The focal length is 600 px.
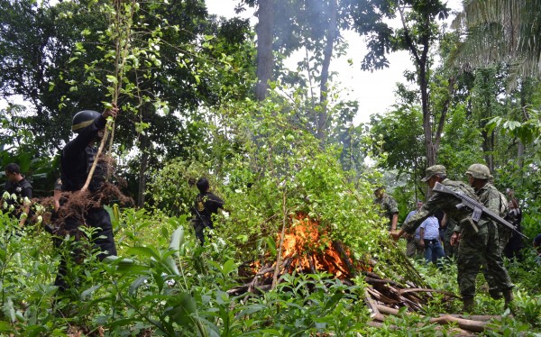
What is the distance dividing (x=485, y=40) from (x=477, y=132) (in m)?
9.51

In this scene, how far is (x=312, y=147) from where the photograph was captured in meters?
6.75

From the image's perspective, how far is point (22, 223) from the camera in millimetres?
6113

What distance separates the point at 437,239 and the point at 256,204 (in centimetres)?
731

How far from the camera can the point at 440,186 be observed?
735 centimetres

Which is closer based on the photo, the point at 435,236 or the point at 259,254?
the point at 259,254

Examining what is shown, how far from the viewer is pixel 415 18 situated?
16.7m

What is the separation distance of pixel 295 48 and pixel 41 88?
9.56 m

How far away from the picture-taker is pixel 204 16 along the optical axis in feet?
56.9

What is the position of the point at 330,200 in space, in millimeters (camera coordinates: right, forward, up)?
(622, 6203, -332)

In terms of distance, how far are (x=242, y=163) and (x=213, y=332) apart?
5046mm

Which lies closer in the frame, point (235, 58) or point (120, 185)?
point (120, 185)

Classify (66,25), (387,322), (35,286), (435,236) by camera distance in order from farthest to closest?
(66,25) → (435,236) → (387,322) → (35,286)

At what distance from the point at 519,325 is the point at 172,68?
13.9m

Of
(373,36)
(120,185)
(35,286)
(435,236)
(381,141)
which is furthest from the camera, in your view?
(373,36)

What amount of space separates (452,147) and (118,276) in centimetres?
2264

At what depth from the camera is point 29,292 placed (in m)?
3.41

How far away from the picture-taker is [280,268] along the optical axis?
19.6ft

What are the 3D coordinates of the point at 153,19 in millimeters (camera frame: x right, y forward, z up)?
(-2870, 14695, 3668)

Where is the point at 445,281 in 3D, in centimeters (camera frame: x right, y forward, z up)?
(269, 916, -173)

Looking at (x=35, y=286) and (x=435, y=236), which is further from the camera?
(x=435, y=236)

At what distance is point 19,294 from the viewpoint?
338cm

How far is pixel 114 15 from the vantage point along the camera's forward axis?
6207 millimetres
